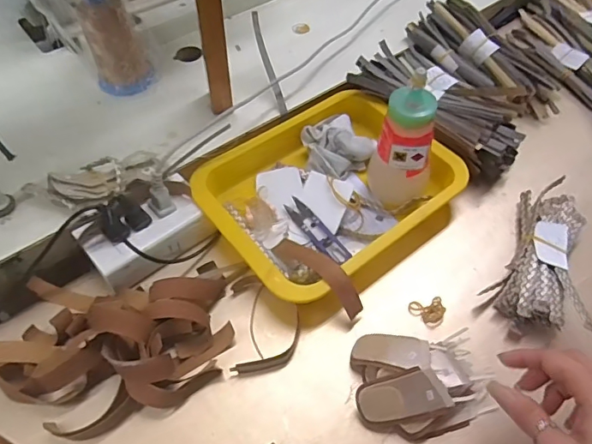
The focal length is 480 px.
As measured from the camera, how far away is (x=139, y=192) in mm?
496

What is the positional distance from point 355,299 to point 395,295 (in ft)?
0.173

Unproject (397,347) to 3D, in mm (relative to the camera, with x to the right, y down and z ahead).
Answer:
(88, 109, 412)

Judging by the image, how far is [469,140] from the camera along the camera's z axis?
51.7 centimetres

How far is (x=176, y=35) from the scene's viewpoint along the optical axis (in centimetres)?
63.1

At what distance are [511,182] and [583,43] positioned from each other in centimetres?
27.8

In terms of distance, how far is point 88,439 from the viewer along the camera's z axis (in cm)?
39.6

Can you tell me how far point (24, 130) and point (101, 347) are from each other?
0.909ft

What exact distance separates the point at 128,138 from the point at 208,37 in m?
0.150

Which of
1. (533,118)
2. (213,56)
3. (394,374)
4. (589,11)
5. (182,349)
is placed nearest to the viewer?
(394,374)

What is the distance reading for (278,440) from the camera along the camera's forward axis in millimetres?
393

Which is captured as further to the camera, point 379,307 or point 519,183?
point 519,183

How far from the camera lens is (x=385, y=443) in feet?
1.282

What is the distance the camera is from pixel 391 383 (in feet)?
1.267

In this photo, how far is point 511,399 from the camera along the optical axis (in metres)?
0.335

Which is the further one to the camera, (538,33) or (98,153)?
(538,33)

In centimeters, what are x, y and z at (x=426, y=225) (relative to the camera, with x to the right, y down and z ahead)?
(14.2, 0.4, 51.4)

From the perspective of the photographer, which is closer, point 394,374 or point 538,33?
point 394,374

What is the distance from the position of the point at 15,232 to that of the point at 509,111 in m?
0.532

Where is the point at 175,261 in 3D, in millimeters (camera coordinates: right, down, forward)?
(-121, 40, 490)

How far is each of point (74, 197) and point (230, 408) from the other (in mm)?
254

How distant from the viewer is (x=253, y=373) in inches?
16.78

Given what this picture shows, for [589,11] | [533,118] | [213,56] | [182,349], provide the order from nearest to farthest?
[182,349], [213,56], [533,118], [589,11]
